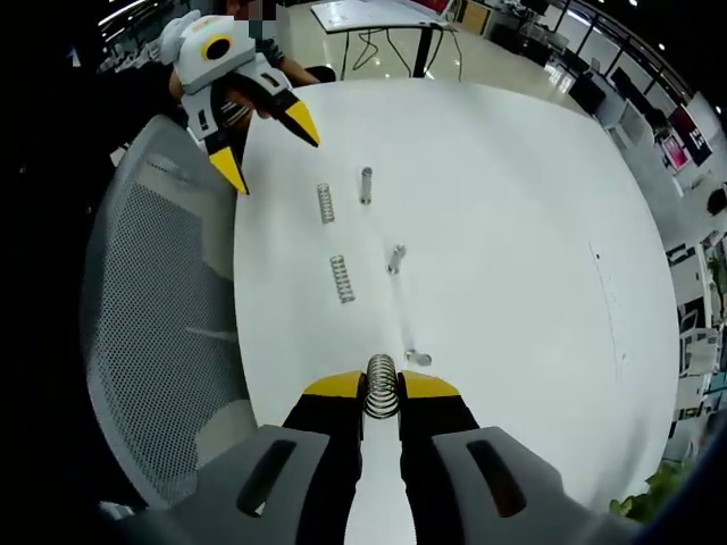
Looking at the held spring located at <383, 385> and the surface at <510, 394>, what sits nearer the lens is the held spring located at <383, 385>.
The estimated depth of the surface at <177, 290> from the camera is 20.9 centimetres.
The surface at <327, 350> lies at roughly 24.2 centimetres from the camera.
In terms of distance to the camera, between the surface at <253, 372> and the surface at <417, 228> the larger belongs to the surface at <417, 228>.
Taking depth into account, the held spring located at <383, 385> and the surface at <491, 315> are 20.1 centimetres apart.
